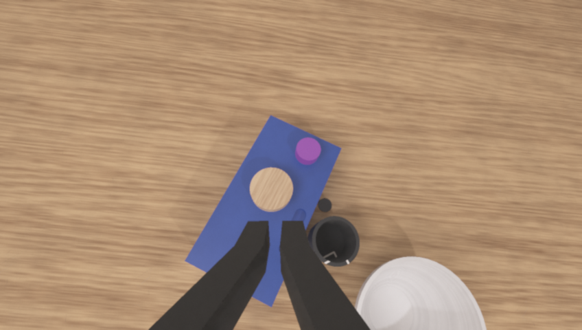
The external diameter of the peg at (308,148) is 1in.
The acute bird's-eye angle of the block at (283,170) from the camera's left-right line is 64°.
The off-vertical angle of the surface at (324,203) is 90°.
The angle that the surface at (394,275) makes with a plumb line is 35°.
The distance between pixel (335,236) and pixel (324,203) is 2in.
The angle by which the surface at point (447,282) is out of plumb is 18°.
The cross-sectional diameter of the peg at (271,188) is 2in.
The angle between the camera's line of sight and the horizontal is 71°.
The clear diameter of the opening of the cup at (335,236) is 2in.
